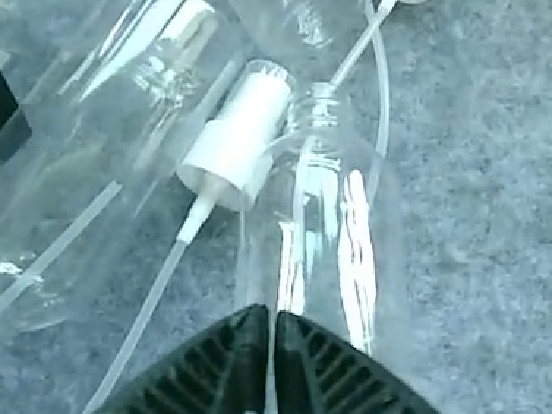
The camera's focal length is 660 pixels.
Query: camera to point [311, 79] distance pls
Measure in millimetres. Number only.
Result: 208
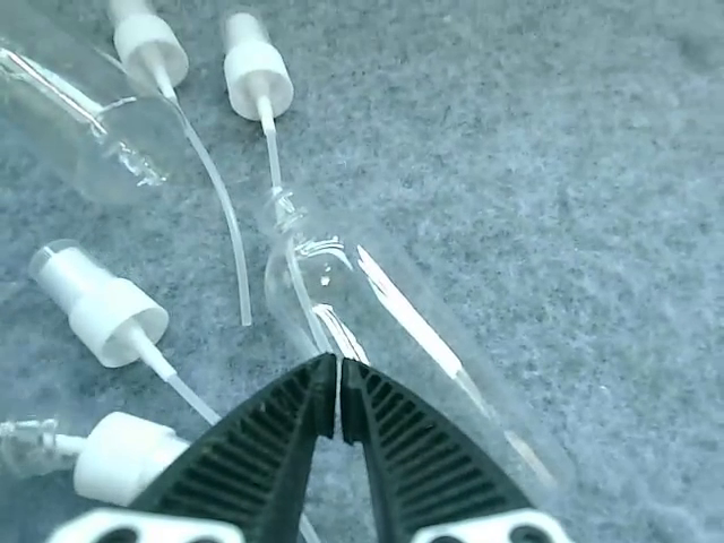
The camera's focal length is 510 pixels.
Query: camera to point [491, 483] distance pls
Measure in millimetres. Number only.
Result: 85
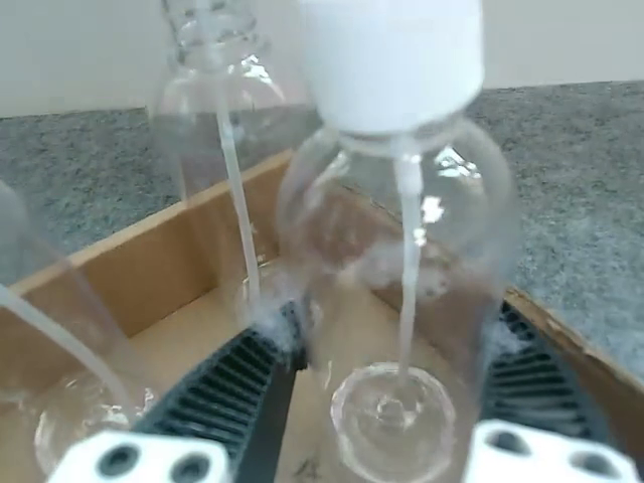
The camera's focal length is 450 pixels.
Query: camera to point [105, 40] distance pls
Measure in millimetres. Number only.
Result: 281
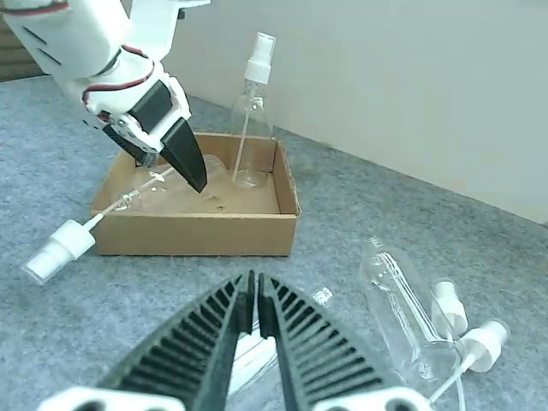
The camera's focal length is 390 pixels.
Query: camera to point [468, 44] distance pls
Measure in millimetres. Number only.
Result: 377
